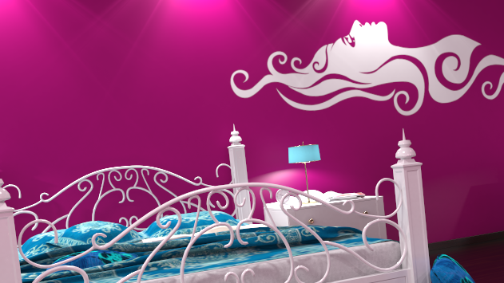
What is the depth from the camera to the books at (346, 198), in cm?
509.6
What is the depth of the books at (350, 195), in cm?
509.7
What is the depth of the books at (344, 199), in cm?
510.5
